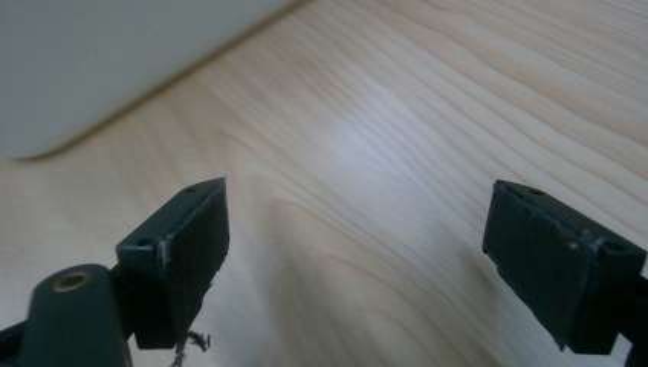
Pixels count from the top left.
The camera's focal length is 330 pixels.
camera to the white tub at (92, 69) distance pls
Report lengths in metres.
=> Close to 0.15 metres.
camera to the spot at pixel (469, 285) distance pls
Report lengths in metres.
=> Close to 0.11 metres.
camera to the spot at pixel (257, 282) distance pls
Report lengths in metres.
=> Close to 0.12 metres.
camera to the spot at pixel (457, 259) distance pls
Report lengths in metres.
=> Close to 0.11 metres.
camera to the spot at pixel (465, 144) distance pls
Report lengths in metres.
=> Close to 0.13 metres.
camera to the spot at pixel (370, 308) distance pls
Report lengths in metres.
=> Close to 0.11 metres.
